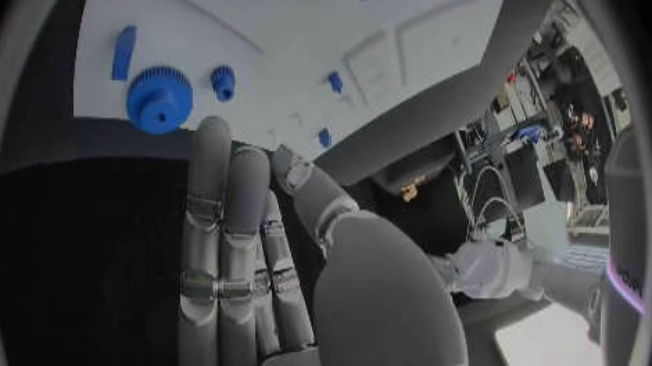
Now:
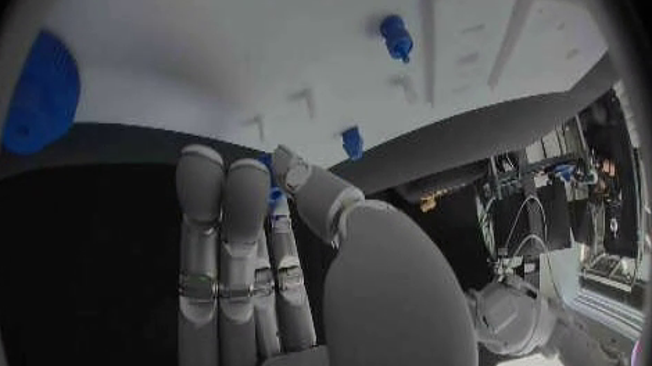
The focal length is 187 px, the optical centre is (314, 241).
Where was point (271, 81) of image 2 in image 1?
[280, 108]
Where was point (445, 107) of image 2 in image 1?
[382, 103]
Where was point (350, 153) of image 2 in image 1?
[324, 143]
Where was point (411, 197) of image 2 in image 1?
[392, 188]
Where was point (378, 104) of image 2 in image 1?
[337, 112]
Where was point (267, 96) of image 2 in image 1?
[277, 116]
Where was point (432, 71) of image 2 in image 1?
[363, 87]
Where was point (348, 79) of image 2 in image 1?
[318, 102]
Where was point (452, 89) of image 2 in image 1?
[380, 93]
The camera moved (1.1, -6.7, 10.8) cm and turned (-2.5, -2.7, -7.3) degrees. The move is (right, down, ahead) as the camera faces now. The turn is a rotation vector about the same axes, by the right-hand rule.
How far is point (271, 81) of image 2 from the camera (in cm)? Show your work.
Same point in image 1: (280, 108)
Lens distortion: too large to triangulate
Depth by eye ~ 9.6 cm
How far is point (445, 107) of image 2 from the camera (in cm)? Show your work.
Same point in image 1: (382, 103)
Lens distortion: too large to triangulate
Depth by eye ~ 14.9 cm
